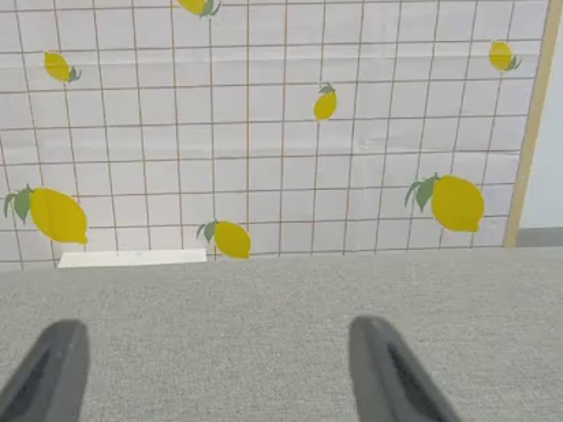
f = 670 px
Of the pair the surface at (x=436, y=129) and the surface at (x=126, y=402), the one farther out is the surface at (x=436, y=129).
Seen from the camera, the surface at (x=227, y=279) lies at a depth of 42.9 cm.
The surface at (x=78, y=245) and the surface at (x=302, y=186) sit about 32.0 cm from each other.
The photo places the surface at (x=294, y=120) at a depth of 90.0 cm.
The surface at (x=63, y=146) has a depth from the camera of 87.1 cm.
